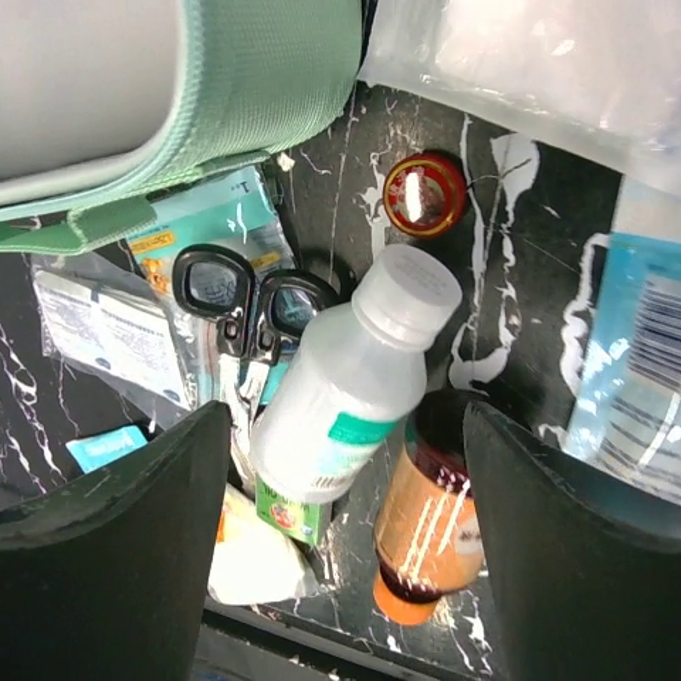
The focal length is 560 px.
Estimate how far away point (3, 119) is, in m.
0.236
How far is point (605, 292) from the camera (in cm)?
16.8
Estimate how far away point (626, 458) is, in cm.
17.5
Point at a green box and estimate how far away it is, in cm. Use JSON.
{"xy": [301, 521], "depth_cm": 25.8}
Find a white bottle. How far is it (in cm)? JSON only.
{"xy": [355, 379], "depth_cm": 17.4}
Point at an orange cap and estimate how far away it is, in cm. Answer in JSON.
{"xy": [409, 613], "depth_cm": 22.3}
